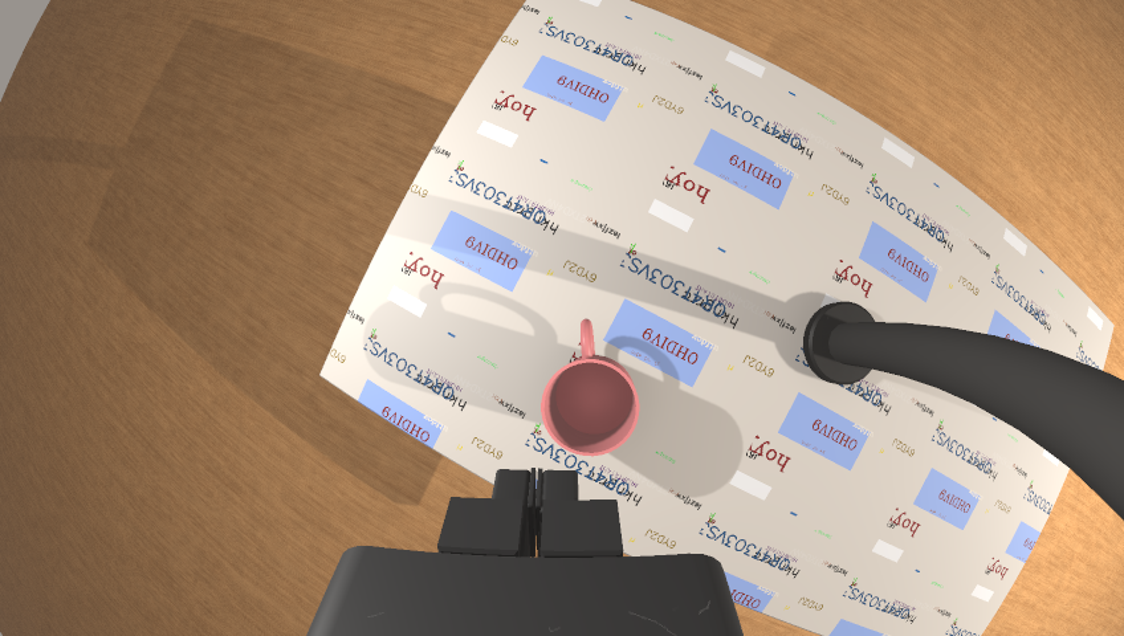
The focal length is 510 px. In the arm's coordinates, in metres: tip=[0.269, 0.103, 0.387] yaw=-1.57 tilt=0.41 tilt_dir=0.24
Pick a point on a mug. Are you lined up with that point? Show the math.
Mug: at (590, 402)
Going straight down, the gripper lands at: (589, 388)
Gap right in the picture ≈ 0.001 m
Gap up in the picture ≈ -0.015 m
Picture right, in the arm's axes = (cos(yaw), sin(yaw)) = (cos(-1.57), sin(-1.57)) = (0.001, -1.000)
Picture up, in the arm's axes = (-sin(yaw), cos(yaw)) = (1.000, 0.001)
Move = gap right · picture right + gap up · picture up = 0.001 · (0.001, -1.000) + (-0.015) · (1.000, 0.001) = (-0.015, -0.001) m
Goal = tip + move = (0.269, 0.103) + (-0.015, -0.001) = (0.254, 0.102) m
Length of the move = √((-0.015)² + (-0.001)²) = 0.015 m
Lined up (within 0.02 m)? 0.015 < 0.02, so yes
